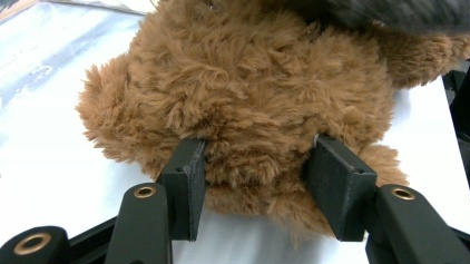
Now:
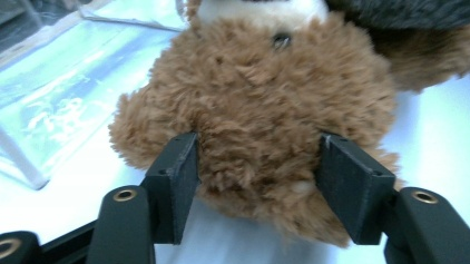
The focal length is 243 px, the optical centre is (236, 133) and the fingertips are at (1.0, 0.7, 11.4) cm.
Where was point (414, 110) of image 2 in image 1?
[408, 104]
